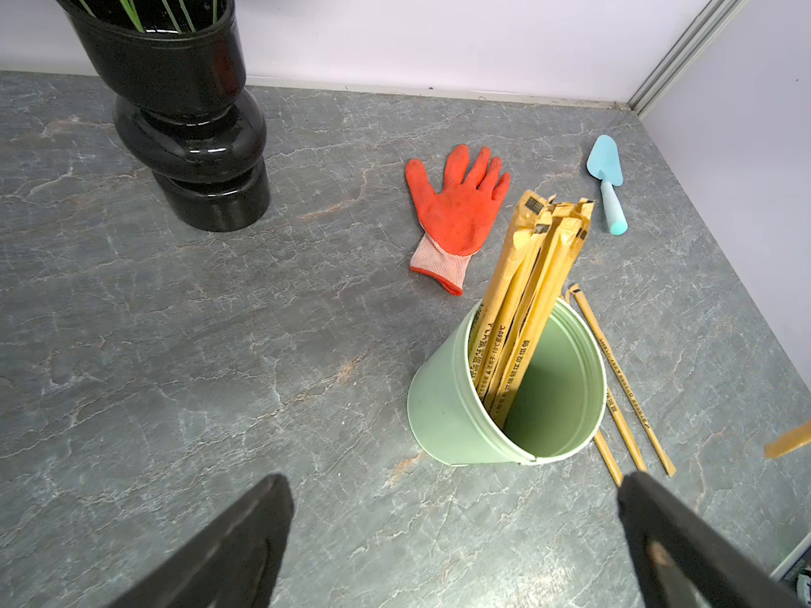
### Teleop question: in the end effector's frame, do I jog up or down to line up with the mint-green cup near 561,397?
Down.

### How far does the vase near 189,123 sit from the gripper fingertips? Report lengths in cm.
About 29.9 cm.

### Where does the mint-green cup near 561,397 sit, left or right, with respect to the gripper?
Right.

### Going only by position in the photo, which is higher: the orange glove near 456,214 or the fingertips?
The orange glove near 456,214.

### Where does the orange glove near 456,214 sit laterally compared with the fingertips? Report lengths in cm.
Right 1.0 cm.

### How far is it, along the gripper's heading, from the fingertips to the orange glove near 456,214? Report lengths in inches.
About 14.7 in.

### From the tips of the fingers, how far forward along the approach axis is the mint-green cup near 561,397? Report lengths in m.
About 0.123 m.

